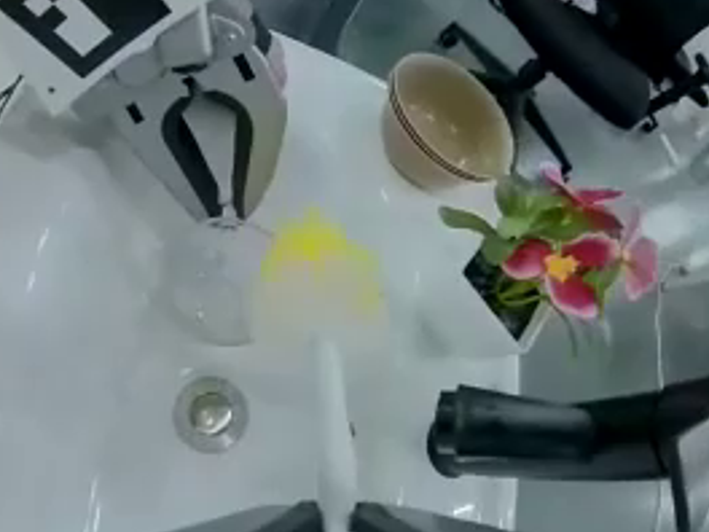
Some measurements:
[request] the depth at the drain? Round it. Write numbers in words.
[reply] twenty-three centimetres
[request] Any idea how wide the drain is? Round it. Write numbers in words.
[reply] four centimetres
